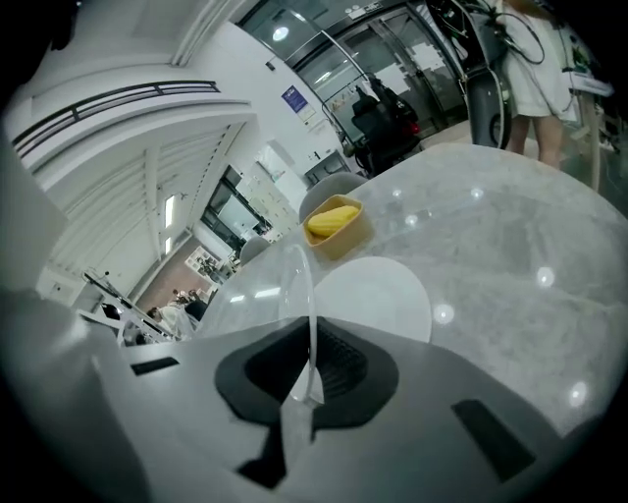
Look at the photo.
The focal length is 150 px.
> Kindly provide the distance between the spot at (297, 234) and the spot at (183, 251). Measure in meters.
I get 5.898 meters.
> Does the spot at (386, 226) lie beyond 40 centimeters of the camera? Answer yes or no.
no
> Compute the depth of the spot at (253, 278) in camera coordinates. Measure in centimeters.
The depth is 47.4 centimeters.
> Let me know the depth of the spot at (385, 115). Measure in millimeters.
Maybe 1471 millimeters.
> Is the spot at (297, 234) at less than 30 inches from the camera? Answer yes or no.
yes
